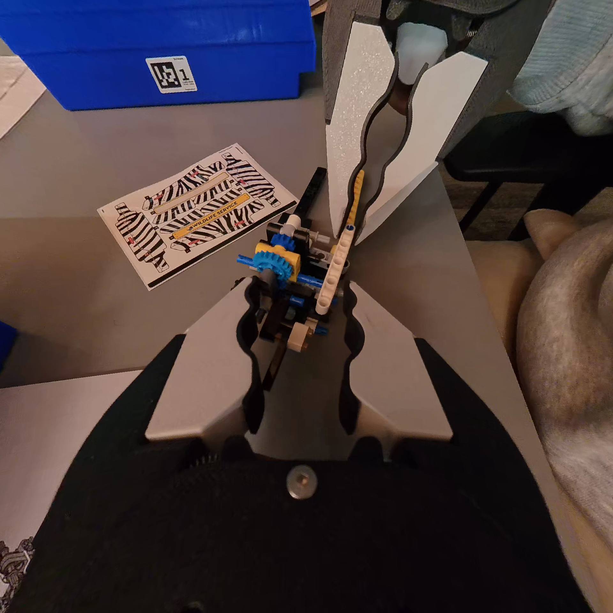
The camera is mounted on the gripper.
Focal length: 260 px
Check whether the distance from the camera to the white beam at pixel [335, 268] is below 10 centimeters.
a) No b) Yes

a

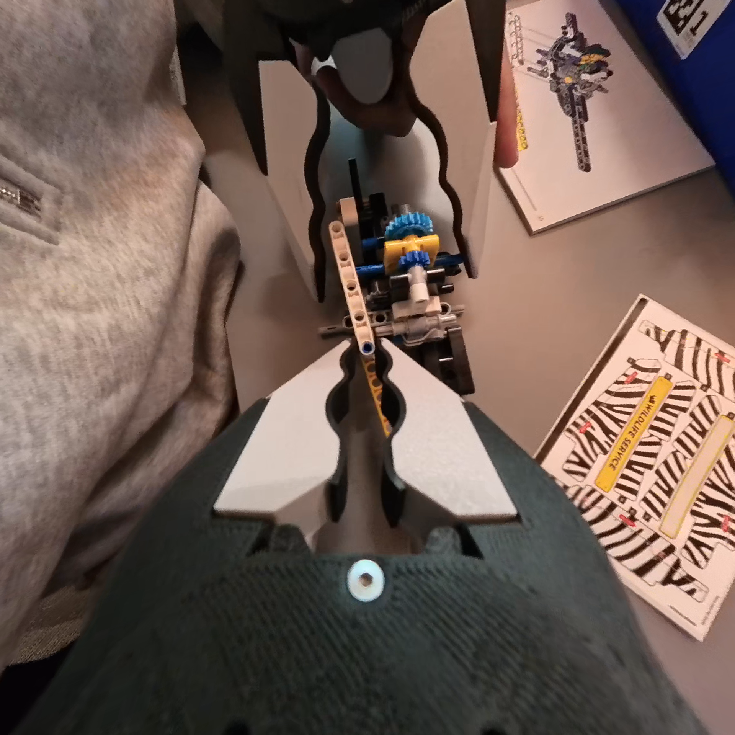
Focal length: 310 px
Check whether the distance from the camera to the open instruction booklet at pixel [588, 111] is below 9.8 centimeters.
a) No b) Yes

a

